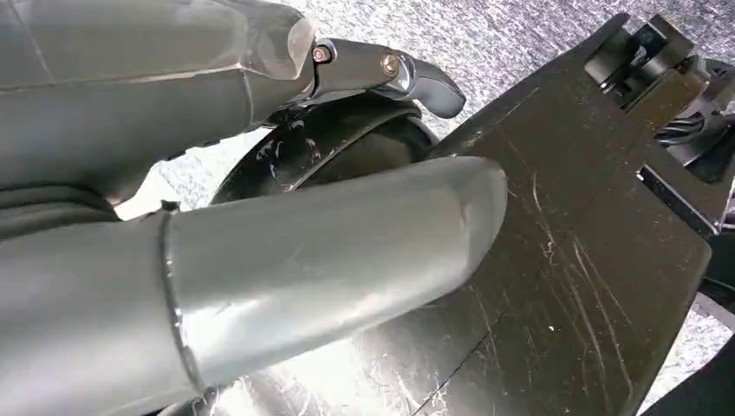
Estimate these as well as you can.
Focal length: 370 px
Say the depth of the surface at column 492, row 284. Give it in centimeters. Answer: It's about 13.7 cm away.
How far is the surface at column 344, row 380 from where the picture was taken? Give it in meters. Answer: The camera is 0.120 m from the surface at column 344, row 380.
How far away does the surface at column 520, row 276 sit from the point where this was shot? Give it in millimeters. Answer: 142 mm from the camera.
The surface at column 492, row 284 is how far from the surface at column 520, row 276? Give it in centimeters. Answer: Straight line: 1.3 cm.
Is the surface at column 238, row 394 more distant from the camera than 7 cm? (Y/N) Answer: Y
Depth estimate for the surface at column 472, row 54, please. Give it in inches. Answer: Roughly 59.7 in.
